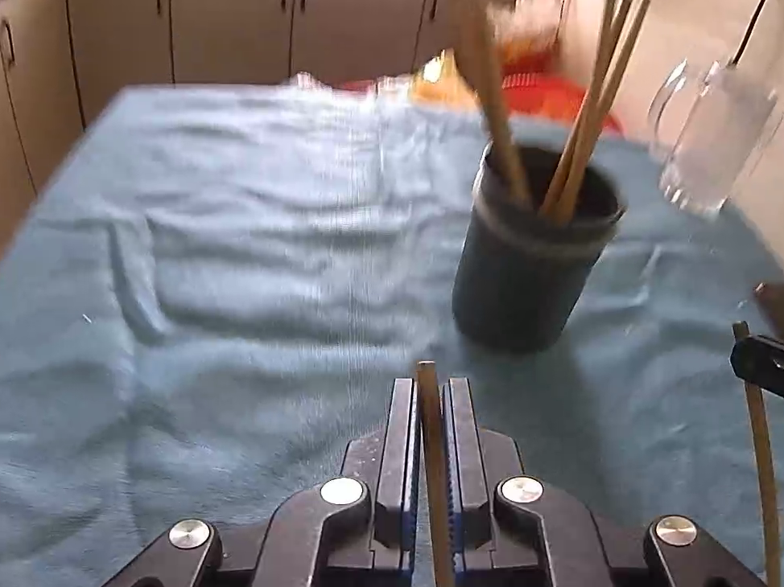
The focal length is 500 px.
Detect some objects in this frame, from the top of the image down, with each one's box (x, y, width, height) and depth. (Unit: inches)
red plastic basket: [503, 73, 120, 63], 36.3 in
dark gray cup: [452, 144, 173, 209], 10.1 in

